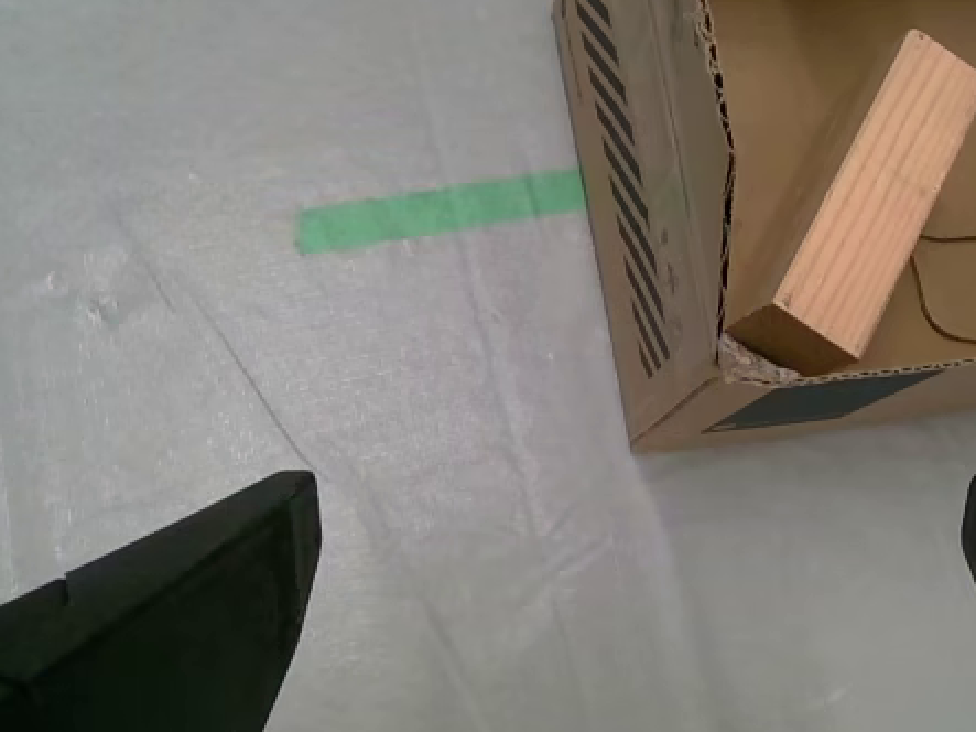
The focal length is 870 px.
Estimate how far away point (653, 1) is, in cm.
21.9
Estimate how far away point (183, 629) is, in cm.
7.6
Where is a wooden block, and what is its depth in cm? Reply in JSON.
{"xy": [873, 173], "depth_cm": 29.5}
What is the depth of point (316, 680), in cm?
28.4
